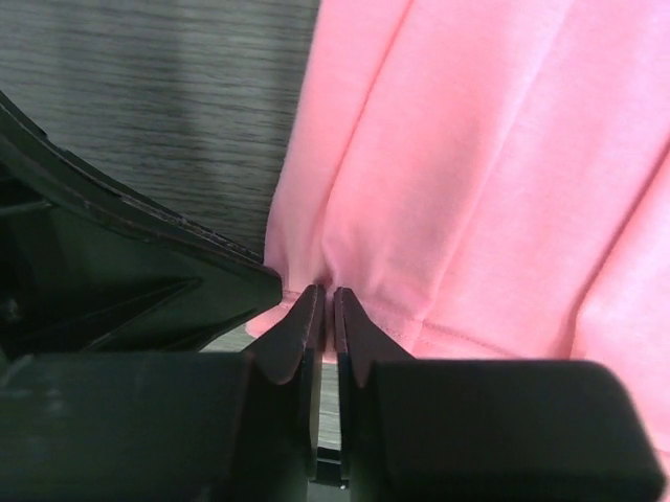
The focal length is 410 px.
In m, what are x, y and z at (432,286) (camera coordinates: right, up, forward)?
(0.034, -0.013, 0.144)

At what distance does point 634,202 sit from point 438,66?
3.11 inches

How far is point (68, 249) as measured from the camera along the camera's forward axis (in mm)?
92

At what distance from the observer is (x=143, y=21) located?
13.1 centimetres

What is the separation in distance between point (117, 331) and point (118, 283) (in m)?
0.013

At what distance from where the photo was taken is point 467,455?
30 millimetres

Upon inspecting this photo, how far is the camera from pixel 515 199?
136mm

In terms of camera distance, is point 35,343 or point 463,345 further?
point 463,345

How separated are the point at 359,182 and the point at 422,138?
2.5 cm

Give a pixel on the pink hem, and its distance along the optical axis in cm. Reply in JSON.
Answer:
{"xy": [461, 345], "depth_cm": 15.2}

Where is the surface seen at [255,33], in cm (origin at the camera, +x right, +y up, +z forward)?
(-2.6, 6.9, 12.9)

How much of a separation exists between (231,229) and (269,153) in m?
0.032

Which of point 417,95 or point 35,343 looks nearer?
point 35,343

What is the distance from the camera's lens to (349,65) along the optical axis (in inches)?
5.03

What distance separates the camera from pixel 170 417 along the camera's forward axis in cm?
3.2

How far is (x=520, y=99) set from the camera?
126mm

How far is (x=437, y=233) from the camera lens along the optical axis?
13.9 cm

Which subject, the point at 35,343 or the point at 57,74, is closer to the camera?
the point at 35,343
